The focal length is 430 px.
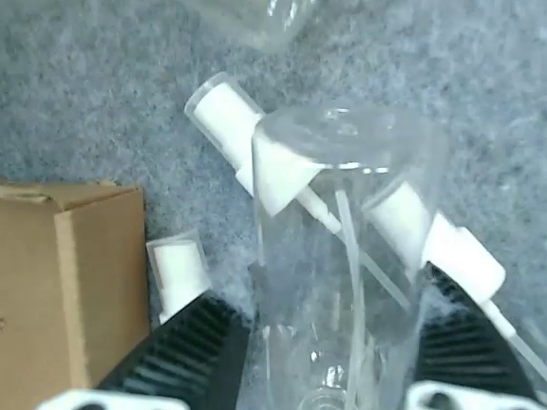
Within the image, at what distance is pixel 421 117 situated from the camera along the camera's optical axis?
0.12 m

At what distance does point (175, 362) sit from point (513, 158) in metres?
0.10

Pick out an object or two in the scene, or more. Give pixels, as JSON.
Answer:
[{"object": "clear bottle", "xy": [349, 223]}]

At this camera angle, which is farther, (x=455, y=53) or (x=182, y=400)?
(x=455, y=53)

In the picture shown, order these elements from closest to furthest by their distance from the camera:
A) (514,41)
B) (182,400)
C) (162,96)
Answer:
1. (182,400)
2. (514,41)
3. (162,96)

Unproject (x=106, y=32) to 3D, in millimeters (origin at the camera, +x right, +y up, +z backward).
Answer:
(-52, 54, -136)

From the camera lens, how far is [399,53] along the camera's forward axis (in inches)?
4.74

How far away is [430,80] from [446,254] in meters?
0.05

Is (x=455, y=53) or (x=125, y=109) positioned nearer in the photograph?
(x=455, y=53)

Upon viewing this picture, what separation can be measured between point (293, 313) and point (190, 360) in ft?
0.15

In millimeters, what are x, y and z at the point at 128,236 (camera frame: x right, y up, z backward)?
(-48, -11, -144)

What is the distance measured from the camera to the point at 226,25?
0.13 meters

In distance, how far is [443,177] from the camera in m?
0.12

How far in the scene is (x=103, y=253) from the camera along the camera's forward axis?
13.3 cm

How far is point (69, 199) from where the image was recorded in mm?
124

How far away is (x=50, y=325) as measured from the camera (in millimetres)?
166

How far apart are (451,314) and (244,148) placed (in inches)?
2.91

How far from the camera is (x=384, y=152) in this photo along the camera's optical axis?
122mm
